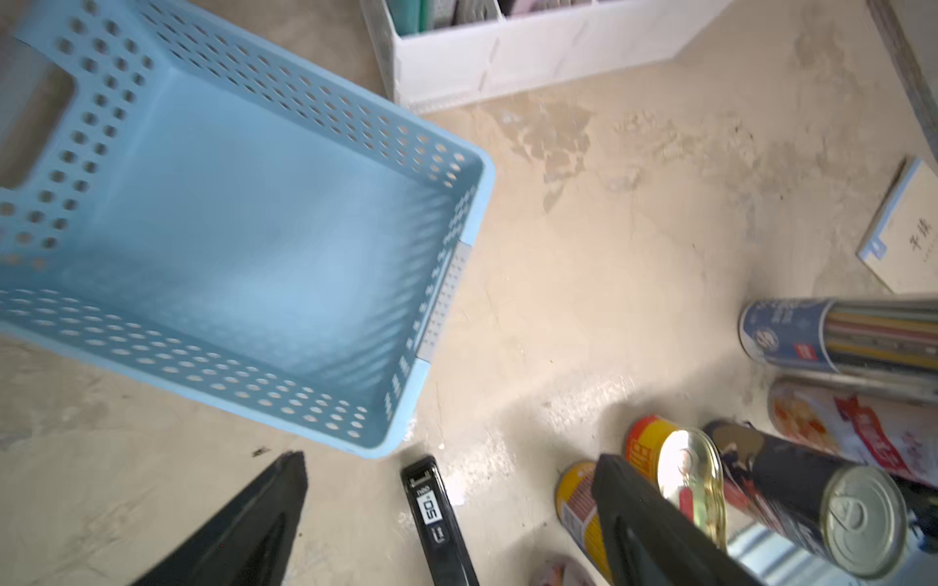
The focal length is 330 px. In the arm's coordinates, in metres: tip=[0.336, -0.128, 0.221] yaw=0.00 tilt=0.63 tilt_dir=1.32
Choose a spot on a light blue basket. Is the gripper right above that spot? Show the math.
Light blue basket: pixel (242, 218)
Spot straight below the gripper: (422, 395)
Error right in the image: about -0.148 m
Error up in the image: about 0.130 m
Image right, in the arm's axes = (cos(yaw), sin(yaw)) = (cos(0.00), sin(0.00)) = (1.000, 0.000)
Image up, in the arm's axes = (-sin(yaw), cos(yaw)) = (0.000, 1.000)
Move = error right * image right + error up * image up = -0.148 * (1.000, 0.000) + 0.130 * (0.000, 1.000) = (-0.148, 0.130) m
Target = tip + move = (0.336, -0.128) + (-0.148, 0.130) = (0.188, 0.002) m
Distance to move = sqrt((-0.148)^2 + 0.130^2) = 0.197 m
Lined up (within 0.02 m)? 0.197 >= 0.02, so no
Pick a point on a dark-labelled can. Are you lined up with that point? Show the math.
Dark-labelled can: pixel (832, 503)
Spot straight below the gripper: (422, 395)
Error right in the image: about 0.295 m
Error up in the image: about -0.079 m
Image right, in the arm's axes = (cos(yaw), sin(yaw)) = (cos(0.00), sin(0.00)) = (1.000, 0.000)
Image up, in the arm's axes = (-sin(yaw), cos(yaw)) = (0.000, 1.000)
Move = error right * image right + error up * image up = 0.295 * (1.000, 0.000) + (-0.079) * (0.000, 1.000) = (0.295, -0.079) m
Target = tip + move = (0.336, -0.128) + (0.295, -0.079) = (0.631, -0.207) m
Distance to move = sqrt(0.295^2 + (-0.079)^2) = 0.305 m
Lined up (within 0.02 m)? 0.305 >= 0.02, so no
